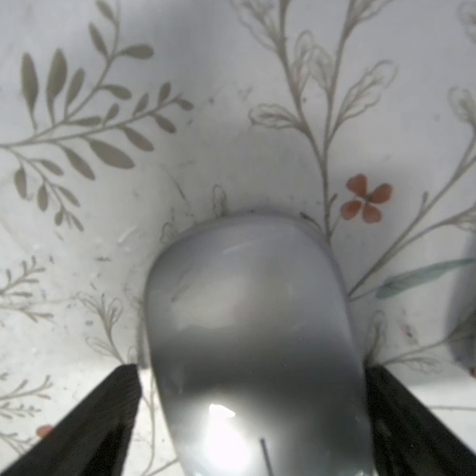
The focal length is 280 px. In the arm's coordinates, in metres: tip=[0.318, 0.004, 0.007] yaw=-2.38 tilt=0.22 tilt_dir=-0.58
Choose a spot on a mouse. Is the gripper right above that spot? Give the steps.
Mouse: at (258, 368)
Going straight down, the gripper lands at: (254, 380)
Gap right in the picture ≈ 0.001 m
Gap up in the picture ≈ 0.018 m
Picture right, in the arm's axes = (cos(yaw), sin(yaw)) = (cos(-2.38), sin(-2.38)) = (-0.724, -0.690)
Picture up, in the arm's axes = (-sin(yaw), cos(yaw)) = (0.690, -0.724)
Move = gap right · picture right + gap up · picture up = 0.001 · (-0.724, -0.690) + 0.018 · (0.690, -0.724) = (0.012, -0.014) m
New position = tip + move = (0.318, 0.004) + (0.012, -0.014) = (0.330, -0.010) m
Distance to move = √(0.012² + (-0.014)²) = 0.018 m
Lined up (within 0.02 m)? 0.018 < 0.02, so yes
